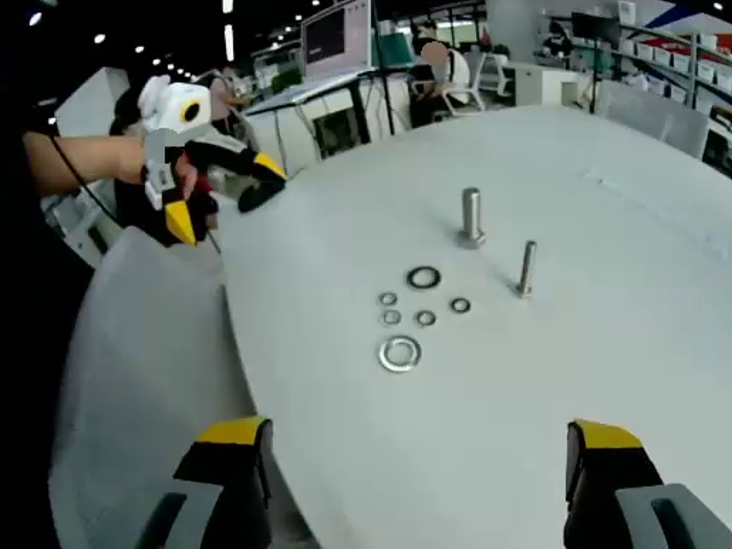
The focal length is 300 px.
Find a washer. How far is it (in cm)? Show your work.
Position in the image: (400, 340)
Edges: (378, 354), (420, 354)
Size in the image = 420 - 378 = 42 px
Actual size ≈ 3.4 cm
Distance = focal length · actual size / size in the image = 300 · 3.4 / 42 = 24.3 cm
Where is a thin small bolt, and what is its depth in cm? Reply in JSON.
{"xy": [523, 288], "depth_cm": 26.0}
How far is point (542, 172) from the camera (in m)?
0.45
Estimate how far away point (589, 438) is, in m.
0.08
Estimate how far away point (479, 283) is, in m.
0.29
